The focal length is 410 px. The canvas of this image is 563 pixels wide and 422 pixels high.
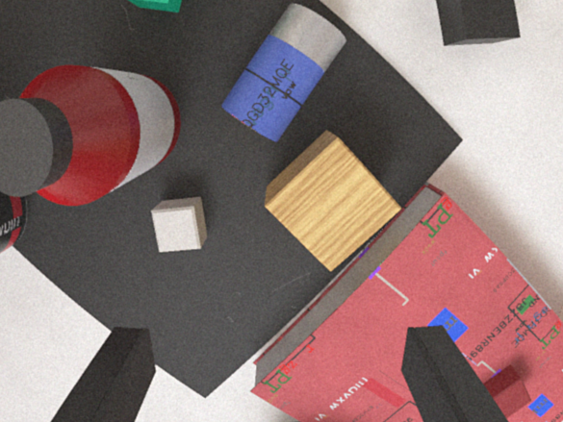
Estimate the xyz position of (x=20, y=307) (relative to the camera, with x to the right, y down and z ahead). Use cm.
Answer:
(-18.7, 7.0, 24.8)

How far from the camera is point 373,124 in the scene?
21.5 centimetres

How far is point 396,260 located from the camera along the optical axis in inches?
8.14

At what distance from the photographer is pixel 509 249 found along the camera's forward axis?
0.239 metres

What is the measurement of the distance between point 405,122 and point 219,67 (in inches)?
4.13

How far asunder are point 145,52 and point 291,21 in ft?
0.275

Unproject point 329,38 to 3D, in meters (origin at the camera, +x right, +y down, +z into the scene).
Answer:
(0.022, -0.078, 0.175)

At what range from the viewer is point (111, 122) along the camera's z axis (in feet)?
0.427

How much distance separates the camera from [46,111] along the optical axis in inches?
4.14

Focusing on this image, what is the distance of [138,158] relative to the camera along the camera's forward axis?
0.153 meters

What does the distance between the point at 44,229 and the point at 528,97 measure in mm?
312

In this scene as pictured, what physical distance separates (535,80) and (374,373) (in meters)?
0.204

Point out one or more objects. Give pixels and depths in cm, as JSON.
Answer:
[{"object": "block", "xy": [475, 9], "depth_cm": 17.2}, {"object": "cube", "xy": [329, 200], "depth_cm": 18.1}, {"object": "battery", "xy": [284, 71], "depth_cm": 17.6}, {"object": "book", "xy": [422, 286], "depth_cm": 21.1}, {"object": "bottle", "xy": [78, 134], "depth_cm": 11.9}]

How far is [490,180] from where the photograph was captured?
0.227 metres

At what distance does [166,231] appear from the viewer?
0.206 meters
